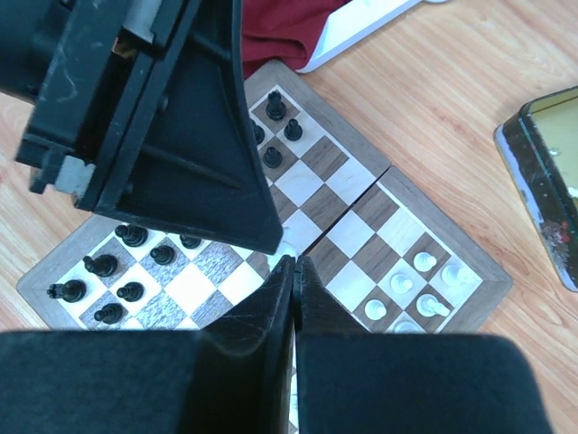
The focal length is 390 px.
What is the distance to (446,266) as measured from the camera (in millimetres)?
310

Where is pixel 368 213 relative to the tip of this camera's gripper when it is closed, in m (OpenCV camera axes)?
(0.063, -0.021, 0.173)

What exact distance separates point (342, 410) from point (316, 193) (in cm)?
29.9

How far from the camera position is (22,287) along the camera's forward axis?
318mm

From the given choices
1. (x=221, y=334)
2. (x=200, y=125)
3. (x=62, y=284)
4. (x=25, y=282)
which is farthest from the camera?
(x=25, y=282)

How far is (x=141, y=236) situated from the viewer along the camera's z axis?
1.039 feet

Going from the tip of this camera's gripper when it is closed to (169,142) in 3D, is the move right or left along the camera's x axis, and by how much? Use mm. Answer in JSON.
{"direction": "left", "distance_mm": 44}

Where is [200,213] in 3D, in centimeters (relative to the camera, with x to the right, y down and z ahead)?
(-3.3, -0.1, 14.8)

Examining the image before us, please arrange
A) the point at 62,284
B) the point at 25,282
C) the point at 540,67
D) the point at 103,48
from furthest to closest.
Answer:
1. the point at 540,67
2. the point at 25,282
3. the point at 62,284
4. the point at 103,48

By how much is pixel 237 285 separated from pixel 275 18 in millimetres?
240

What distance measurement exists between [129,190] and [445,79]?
0.343 meters

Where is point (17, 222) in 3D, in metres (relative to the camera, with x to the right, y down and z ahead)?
(-0.237, 0.005, 0.352)

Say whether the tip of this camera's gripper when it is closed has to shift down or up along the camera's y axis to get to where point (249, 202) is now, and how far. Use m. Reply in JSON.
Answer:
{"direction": "up", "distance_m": 0.024}

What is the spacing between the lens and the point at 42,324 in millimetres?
336

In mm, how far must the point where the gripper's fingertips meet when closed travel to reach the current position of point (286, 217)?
174

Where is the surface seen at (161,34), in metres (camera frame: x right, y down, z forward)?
(-0.035, -0.050, 0.109)

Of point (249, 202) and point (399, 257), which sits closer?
point (249, 202)

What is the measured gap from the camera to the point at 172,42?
0.113m

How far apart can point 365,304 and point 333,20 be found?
0.257m

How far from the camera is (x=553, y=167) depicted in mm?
301

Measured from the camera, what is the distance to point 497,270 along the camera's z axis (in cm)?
31.5

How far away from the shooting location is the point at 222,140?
0.145 m

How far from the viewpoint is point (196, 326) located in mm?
309

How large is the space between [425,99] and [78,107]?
1.109ft

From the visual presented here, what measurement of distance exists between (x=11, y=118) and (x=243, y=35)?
0.741 ft

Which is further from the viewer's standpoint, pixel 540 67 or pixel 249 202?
pixel 540 67

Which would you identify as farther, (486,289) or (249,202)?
(486,289)
